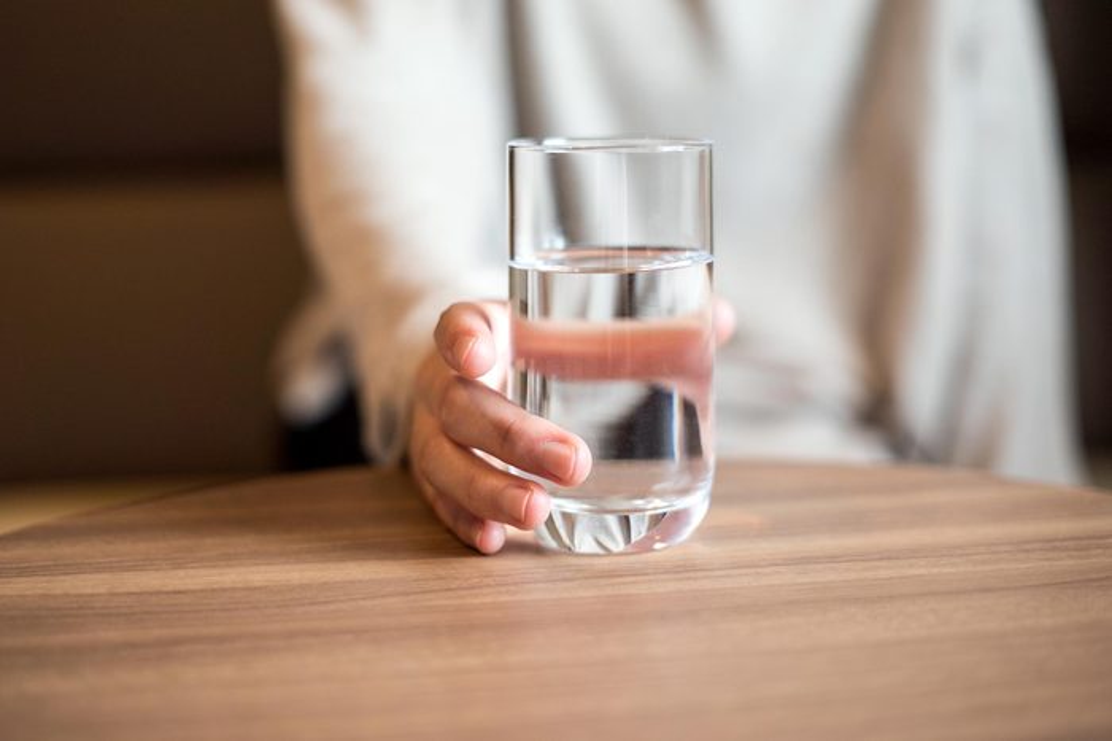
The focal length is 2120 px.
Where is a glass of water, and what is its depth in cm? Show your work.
Location: (617, 329)
Edge pixels: (601, 139), (636, 549)
Apparent size = √((636 − 601)² + (549 − 139)²) = 411 px
Actual size ≈ 12.4 cm
Depth = focal length × actual size ÷ apparent size = 2120 × 12.4 ÷ 411 = 64.0 cm
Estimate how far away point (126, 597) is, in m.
0.612
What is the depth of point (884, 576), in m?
0.618
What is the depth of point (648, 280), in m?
0.631
